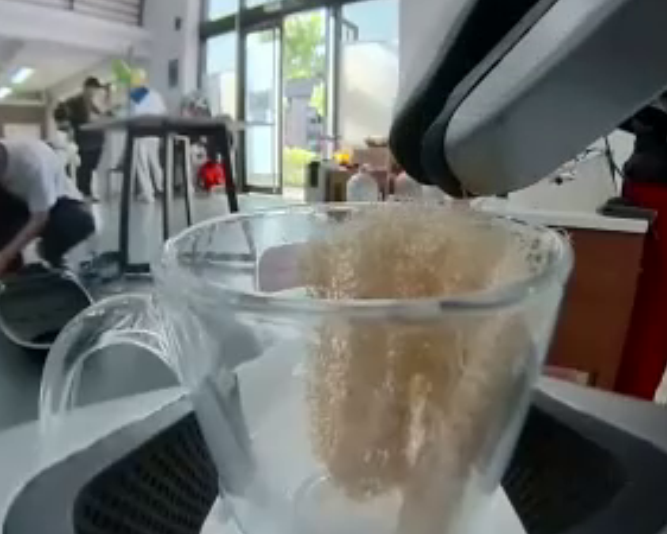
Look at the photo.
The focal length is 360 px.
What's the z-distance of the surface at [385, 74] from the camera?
364.3 centimetres
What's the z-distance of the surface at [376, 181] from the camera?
296.9 centimetres
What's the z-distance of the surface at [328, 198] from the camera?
320.3 centimetres
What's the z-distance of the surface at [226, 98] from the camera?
480.2 centimetres
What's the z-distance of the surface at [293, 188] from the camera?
468.2 centimetres
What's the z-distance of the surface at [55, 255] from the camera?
160.0 centimetres
